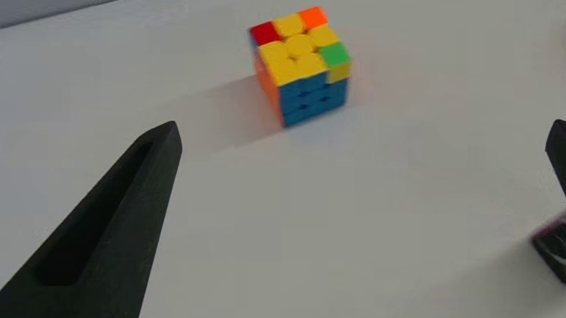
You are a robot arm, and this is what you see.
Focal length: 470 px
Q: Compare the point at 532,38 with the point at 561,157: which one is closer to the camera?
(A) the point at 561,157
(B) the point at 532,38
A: A
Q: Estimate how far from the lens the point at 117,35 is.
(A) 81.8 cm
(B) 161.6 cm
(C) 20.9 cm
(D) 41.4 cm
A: D
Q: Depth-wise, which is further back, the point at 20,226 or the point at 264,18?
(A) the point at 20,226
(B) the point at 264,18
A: B
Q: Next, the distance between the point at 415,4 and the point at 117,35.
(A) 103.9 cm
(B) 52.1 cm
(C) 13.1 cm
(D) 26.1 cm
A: D
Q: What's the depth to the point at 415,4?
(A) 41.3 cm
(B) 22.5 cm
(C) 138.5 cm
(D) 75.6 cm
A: A
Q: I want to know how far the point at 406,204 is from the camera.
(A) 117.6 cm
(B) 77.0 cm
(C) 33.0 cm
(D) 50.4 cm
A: C
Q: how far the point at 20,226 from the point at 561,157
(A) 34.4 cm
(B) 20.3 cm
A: A
